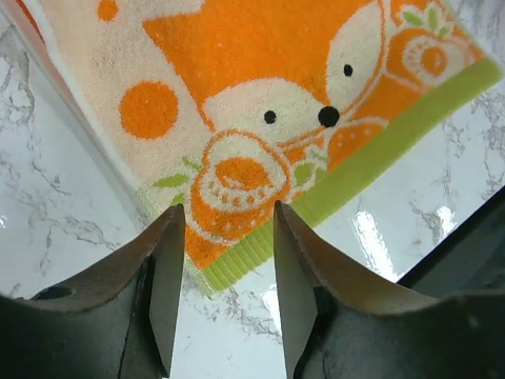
[request] How far is the towel at (253, 59) beyond where the jaws currently end, along the gripper axis? A rough figure will do.
[reply] roughly 11 centimeters
[request] does the gripper need to shift left to line up with the towel at (253, 59)
[reply] no
